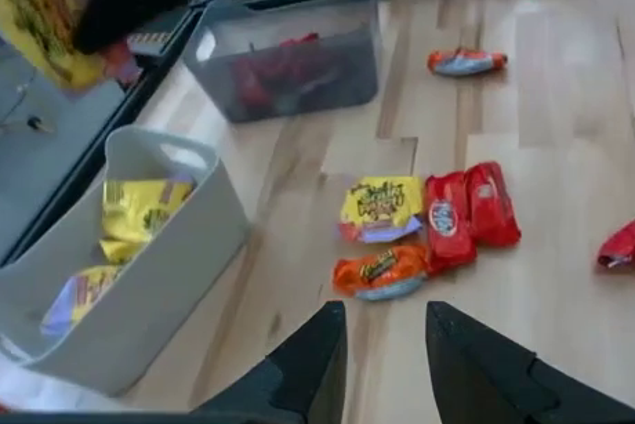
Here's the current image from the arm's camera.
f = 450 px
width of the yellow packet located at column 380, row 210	6.6 cm.
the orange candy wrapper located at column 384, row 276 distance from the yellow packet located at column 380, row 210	6.4 cm.
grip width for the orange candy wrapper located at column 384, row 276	3.2 cm.
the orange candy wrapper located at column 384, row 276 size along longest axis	6.6 cm.
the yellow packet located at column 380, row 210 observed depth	35.6 cm.
